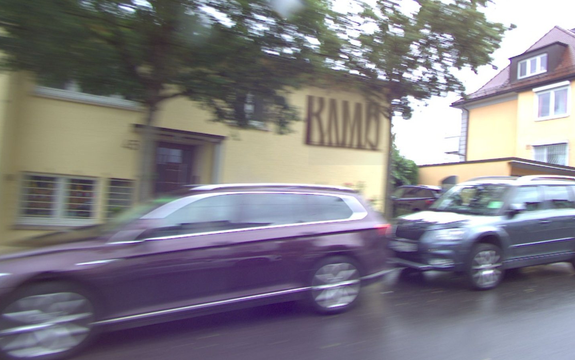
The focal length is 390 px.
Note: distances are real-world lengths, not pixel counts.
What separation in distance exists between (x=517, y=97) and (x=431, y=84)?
49.8ft

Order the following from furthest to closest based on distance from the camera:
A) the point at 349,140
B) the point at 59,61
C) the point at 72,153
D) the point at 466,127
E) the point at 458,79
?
the point at 466,127 > the point at 349,140 > the point at 72,153 > the point at 458,79 > the point at 59,61

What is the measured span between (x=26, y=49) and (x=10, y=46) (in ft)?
0.82

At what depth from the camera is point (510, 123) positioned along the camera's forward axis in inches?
905

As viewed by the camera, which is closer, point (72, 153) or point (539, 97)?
point (72, 153)

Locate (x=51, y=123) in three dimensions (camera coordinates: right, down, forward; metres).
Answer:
(-5.60, -1.31, 9.84)

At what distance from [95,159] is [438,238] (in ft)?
27.8

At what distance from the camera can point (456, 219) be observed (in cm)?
555

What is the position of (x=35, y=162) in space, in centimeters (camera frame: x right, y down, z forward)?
(-592, -41, 977)

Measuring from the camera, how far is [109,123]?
10.3 m

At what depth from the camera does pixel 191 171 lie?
11075 mm

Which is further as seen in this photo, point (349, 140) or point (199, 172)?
point (349, 140)

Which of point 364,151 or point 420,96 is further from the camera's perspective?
point 364,151

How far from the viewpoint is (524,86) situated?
21073 millimetres

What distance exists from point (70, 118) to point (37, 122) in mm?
666

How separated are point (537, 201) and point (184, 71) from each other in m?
6.96

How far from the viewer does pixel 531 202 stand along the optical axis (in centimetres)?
631

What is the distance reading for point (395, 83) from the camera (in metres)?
8.75

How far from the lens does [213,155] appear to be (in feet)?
37.3

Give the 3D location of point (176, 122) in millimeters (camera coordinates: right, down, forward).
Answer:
(-3019, -1505, 10965)

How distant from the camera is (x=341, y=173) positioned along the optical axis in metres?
13.0

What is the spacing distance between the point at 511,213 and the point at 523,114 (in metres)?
18.4

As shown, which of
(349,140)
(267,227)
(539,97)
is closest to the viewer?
(267,227)
